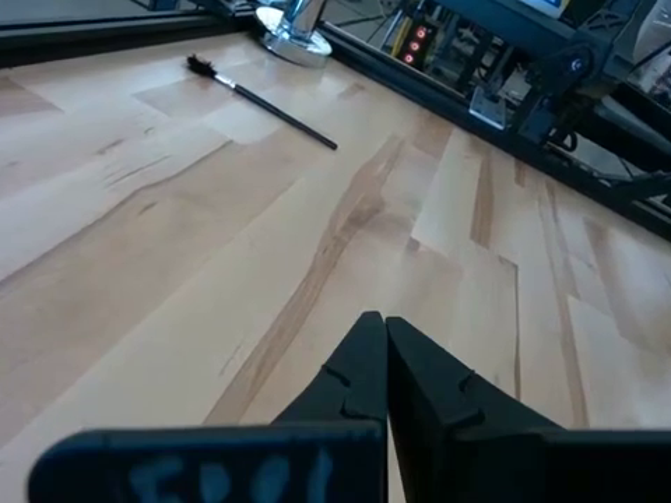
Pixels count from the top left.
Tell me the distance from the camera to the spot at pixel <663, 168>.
80.4 cm.
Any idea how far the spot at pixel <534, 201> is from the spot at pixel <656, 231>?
Approximately 21.5 cm.
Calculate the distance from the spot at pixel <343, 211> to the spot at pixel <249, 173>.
Best guess: 6.7 cm.
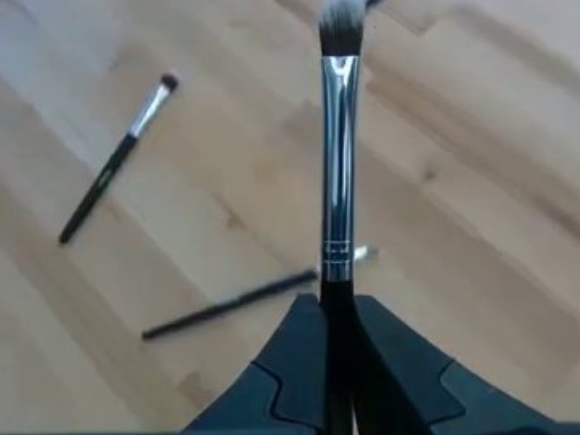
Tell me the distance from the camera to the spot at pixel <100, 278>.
31.1 cm.
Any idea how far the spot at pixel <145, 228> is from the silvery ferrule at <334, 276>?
Approximately 24.0 cm.
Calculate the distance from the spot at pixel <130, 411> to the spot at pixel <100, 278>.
Best guess: 8.0 cm.
